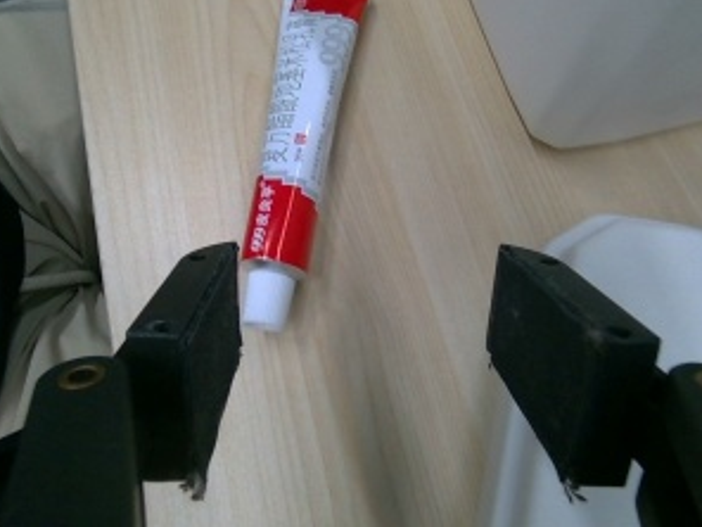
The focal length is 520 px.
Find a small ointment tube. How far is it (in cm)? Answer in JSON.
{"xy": [321, 13], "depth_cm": 19.5}
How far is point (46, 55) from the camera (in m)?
0.30
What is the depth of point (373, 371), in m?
0.16
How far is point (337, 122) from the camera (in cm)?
19.2
